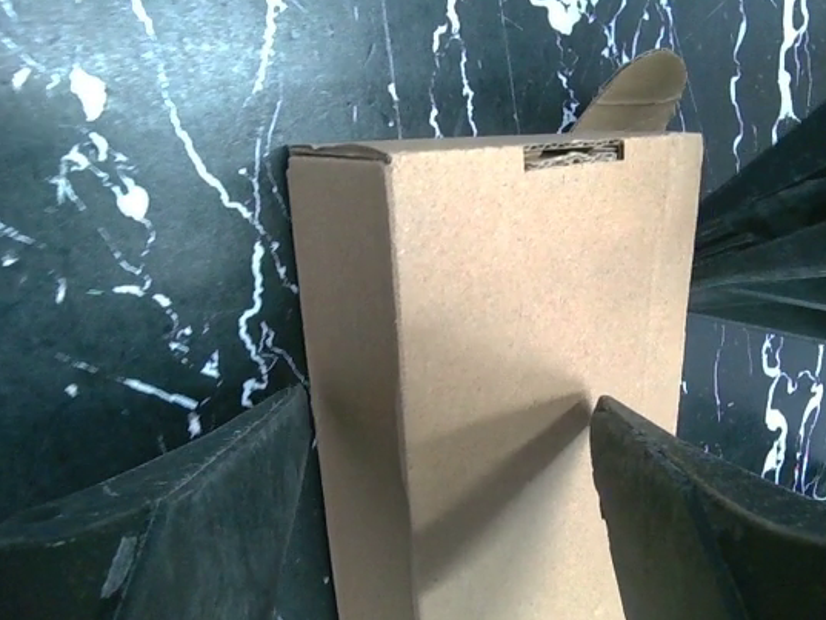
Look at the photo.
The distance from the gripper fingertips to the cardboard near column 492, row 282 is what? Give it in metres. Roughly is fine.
0.04 m
